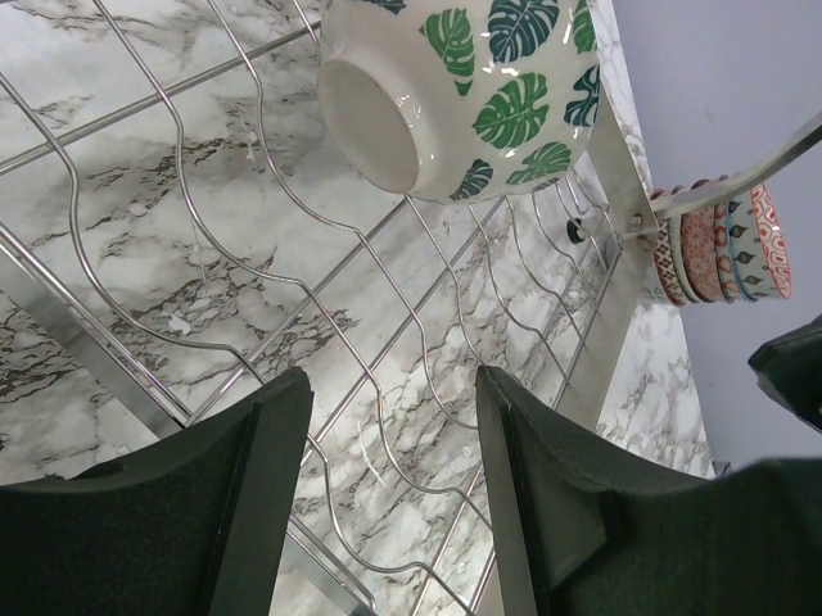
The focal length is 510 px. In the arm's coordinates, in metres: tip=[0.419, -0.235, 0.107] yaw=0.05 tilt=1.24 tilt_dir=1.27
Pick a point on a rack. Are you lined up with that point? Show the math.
Rack: pixel (627, 257)
Going straight down, the gripper lands at: (239, 393)
Offset right in the picture ≈ 0.295 m
Offset up in the picture ≈ 0.117 m
Picture right, in the arm's axes = (cos(yaw), sin(yaw)) = (cos(0.05), sin(0.05)) = (0.999, 0.050)
Picture up, in the arm's axes = (-sin(yaw), cos(yaw)) = (-0.050, 0.999)
Move = offset right * picture right + offset up * picture up = 0.295 * (0.999, 0.050) + 0.117 * (-0.050, 0.999) = (0.289, 0.132) m
New position = tip + move = (0.419, -0.235) + (0.289, 0.132) = (0.708, -0.103) m
Distance to move = sqrt(0.289^2 + 0.132^2) = 0.318 m
Lined up (within 0.02 m)? 0.318 >= 0.02, so no
